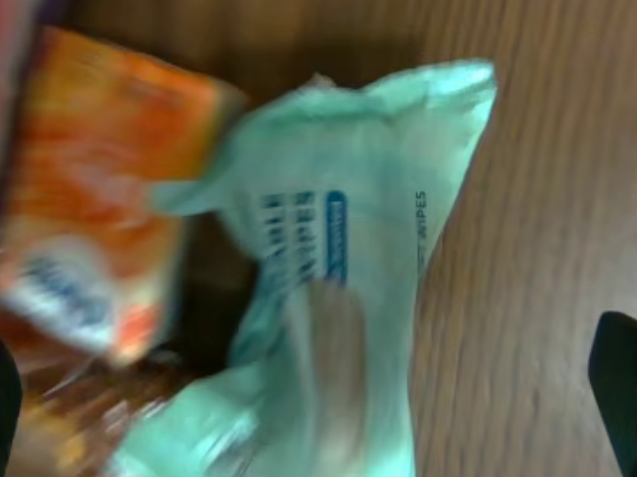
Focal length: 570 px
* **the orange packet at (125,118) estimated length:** 8 centimeters
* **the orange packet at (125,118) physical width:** 5 centimeters
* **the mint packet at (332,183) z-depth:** 13 centimeters
